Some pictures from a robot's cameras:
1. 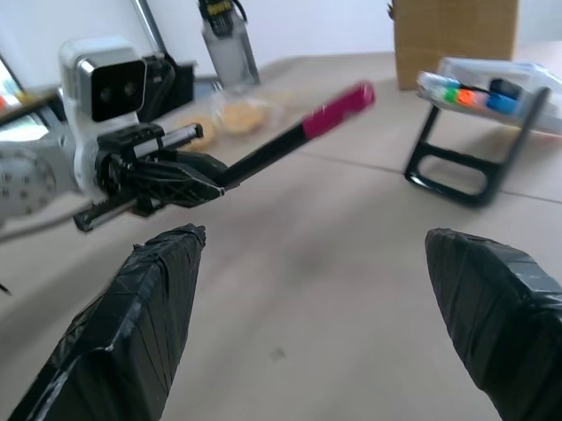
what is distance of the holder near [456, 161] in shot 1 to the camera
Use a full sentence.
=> Relative to the camera, the holder near [456, 161] in shot 1 sits at a depth of 26.2 cm.
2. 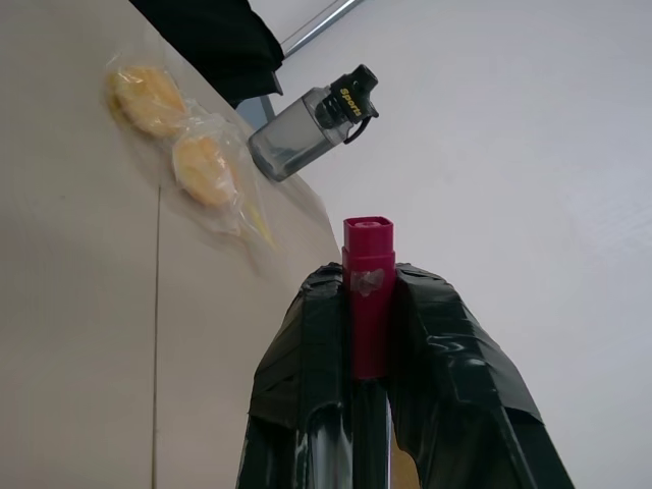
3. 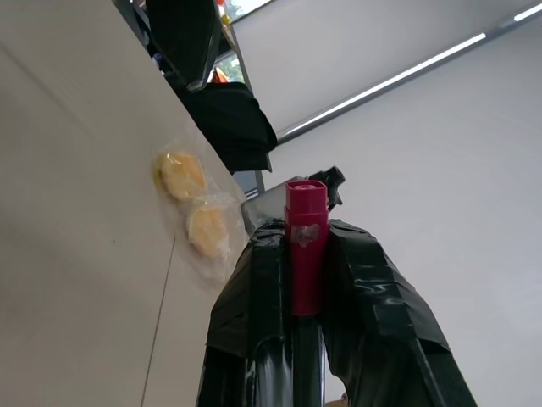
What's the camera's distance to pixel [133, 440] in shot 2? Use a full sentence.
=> In camera coordinates, pixel [133, 440] in shot 2 has a depth of 17.5 cm.
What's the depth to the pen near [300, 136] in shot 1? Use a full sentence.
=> As far as I can tell, the pen near [300, 136] in shot 1 is 19.2 cm from the camera.
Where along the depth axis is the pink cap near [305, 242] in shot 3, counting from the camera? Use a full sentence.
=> Seen from the camera, the pink cap near [305, 242] in shot 3 lies at a depth of 8.0 cm.
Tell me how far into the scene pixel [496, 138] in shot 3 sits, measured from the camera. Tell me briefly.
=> The scene depth at pixel [496, 138] in shot 3 is 87.2 cm.
